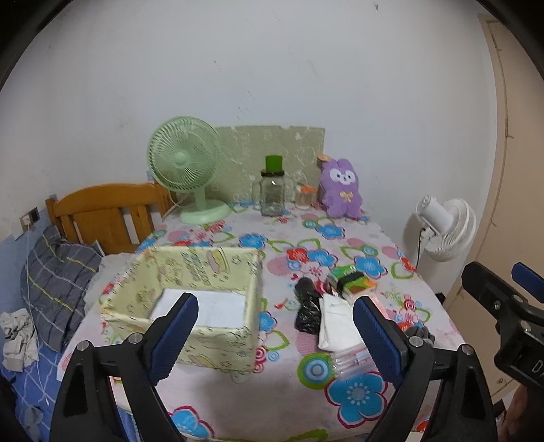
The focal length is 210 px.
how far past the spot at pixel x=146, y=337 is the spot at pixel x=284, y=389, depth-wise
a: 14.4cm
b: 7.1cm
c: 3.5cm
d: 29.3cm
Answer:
a
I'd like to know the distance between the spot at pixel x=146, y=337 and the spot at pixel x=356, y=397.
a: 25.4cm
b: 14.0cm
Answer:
a
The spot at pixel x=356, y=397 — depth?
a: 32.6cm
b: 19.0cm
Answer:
b
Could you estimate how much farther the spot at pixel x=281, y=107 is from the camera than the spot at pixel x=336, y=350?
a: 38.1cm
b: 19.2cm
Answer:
a
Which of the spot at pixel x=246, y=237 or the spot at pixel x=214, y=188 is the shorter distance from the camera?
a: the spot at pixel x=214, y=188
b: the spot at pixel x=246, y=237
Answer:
b
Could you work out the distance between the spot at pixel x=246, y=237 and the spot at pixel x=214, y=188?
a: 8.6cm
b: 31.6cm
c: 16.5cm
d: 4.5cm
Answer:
b
